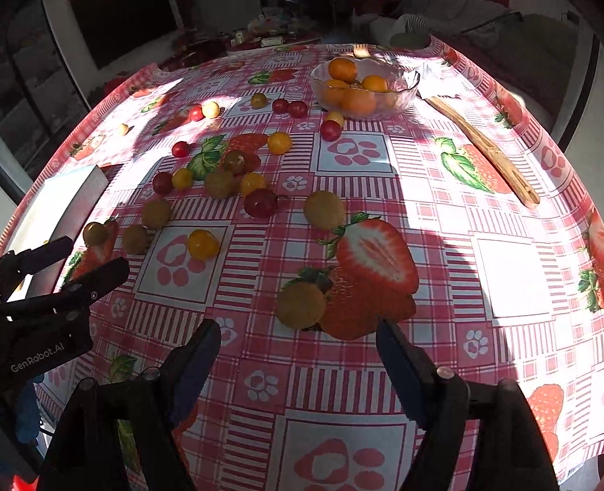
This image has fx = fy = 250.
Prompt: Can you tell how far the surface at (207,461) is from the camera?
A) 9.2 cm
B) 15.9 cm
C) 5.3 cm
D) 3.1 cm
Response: A

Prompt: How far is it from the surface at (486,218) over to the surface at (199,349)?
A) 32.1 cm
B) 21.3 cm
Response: B

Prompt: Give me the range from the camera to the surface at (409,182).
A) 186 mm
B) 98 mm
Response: A

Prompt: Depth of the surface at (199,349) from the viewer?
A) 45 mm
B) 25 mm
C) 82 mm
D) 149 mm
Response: C

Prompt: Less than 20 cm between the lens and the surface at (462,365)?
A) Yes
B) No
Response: A

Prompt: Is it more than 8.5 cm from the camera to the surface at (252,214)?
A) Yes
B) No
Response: A

